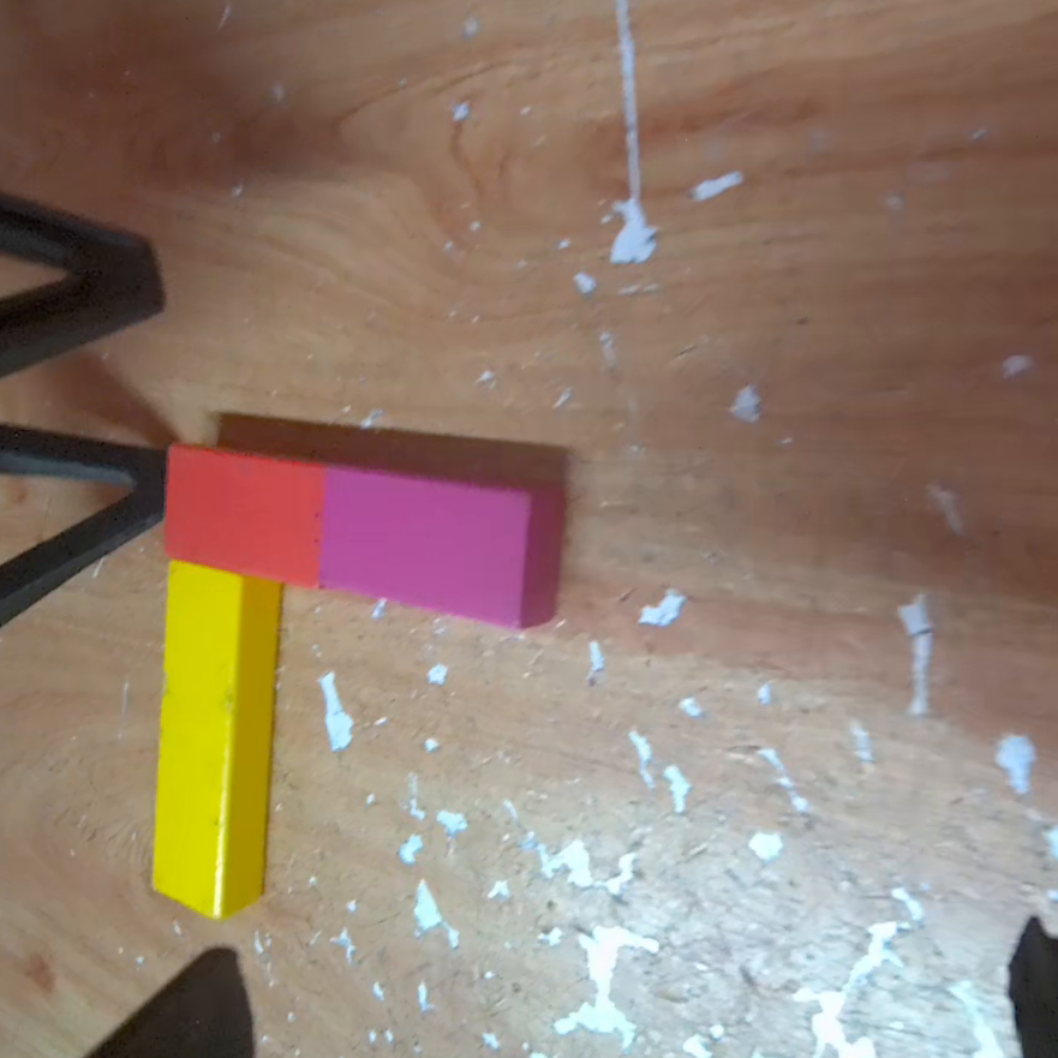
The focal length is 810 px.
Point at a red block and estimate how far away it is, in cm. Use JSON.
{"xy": [244, 502], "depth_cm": 21.4}
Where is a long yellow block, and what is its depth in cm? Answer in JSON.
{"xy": [220, 647], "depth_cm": 22.2}
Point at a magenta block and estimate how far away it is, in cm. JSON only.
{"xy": [453, 548], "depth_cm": 18.4}
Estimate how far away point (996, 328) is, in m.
0.149
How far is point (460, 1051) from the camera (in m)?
0.204
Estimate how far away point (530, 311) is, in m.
0.193
